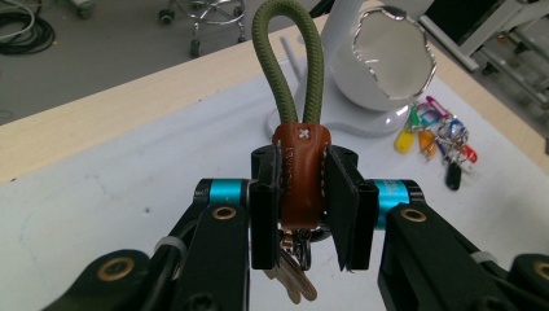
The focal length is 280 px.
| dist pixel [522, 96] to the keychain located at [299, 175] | 2343 mm |
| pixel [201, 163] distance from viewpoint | 314 mm |
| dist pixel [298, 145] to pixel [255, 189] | 25 mm |
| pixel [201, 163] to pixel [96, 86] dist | 1034 mm |
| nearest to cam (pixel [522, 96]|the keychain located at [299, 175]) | the keychain located at [299, 175] |
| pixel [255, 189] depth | 75 mm |
